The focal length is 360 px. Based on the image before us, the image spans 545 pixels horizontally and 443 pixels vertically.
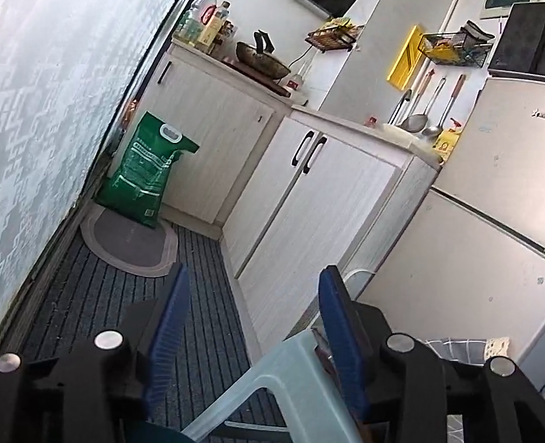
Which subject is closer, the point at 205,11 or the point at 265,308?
the point at 265,308

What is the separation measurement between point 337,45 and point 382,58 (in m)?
0.226

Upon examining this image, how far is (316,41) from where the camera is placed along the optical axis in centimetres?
168.1

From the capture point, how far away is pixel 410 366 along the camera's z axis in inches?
2.92

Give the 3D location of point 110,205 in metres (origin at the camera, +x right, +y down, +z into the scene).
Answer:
(-0.627, -0.052, 1.293)

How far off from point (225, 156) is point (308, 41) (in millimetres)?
843

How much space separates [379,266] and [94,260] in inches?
31.11

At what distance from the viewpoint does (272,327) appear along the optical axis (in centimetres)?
94.3

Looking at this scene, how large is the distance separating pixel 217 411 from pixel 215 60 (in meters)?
1.279

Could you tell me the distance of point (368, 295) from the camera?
773mm

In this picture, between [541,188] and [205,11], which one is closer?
[541,188]

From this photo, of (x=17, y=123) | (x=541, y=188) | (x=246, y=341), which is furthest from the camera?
(x=246, y=341)

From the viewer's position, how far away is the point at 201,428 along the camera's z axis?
17.17 inches

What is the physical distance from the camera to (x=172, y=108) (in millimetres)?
1355

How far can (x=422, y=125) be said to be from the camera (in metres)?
1.431

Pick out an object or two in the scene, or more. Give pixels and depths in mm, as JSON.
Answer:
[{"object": "grey mat", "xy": [130, 239], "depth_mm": 1196}, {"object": "fridge", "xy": [520, 216], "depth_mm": 496}, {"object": "green sack", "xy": [147, 169], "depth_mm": 1319}, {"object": "pale green plastic stool", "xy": [287, 385], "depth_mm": 362}, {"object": "frosted patterned door", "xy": [37, 99], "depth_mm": 257}]

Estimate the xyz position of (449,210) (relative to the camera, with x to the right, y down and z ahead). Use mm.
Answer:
(349, -14, 649)

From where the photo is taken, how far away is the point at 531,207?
0.480 metres
